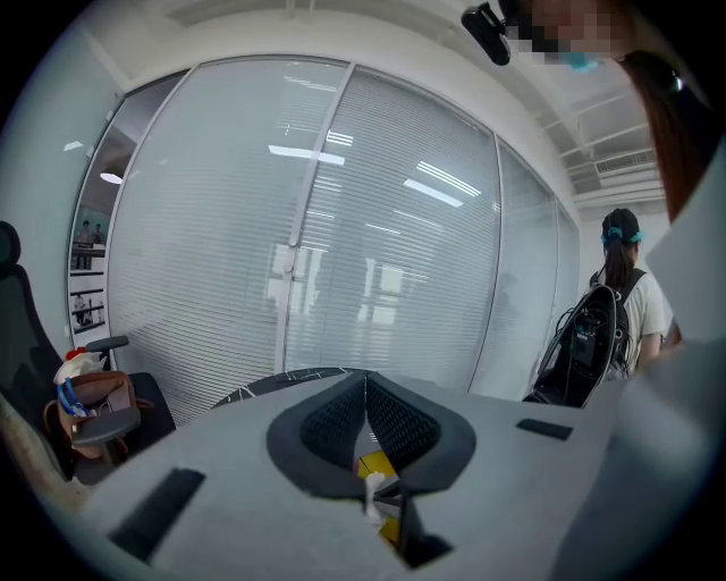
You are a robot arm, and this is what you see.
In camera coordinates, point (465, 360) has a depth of 34.6 inches.
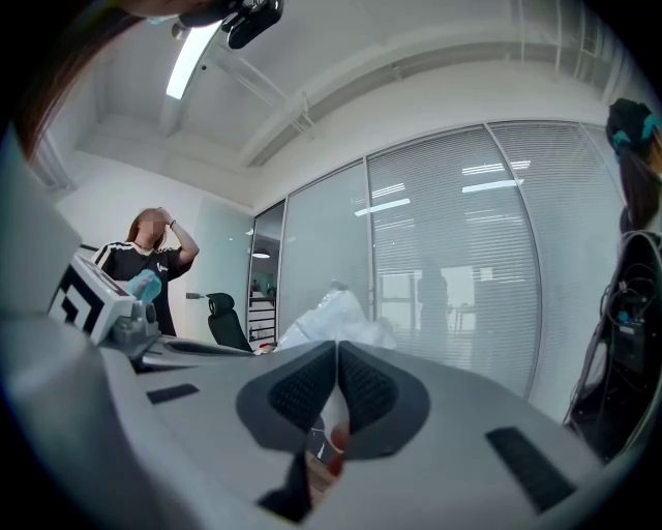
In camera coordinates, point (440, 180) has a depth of 36.0 inches.
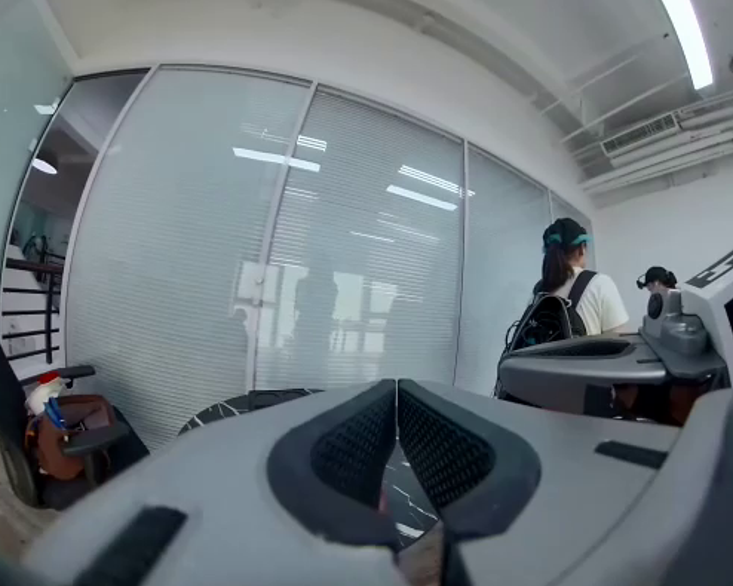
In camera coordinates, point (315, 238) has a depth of 41.4 inches.
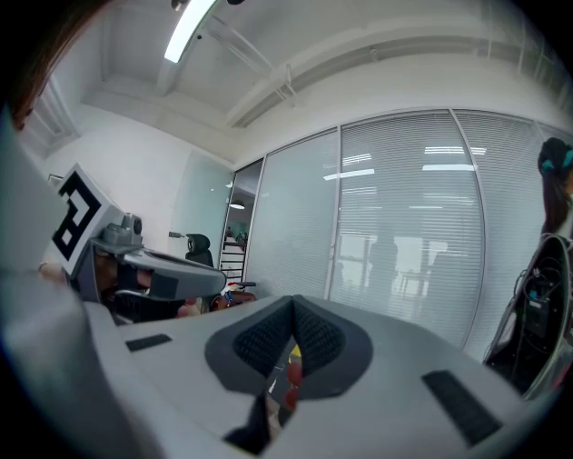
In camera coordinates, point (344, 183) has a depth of 42.1 inches.
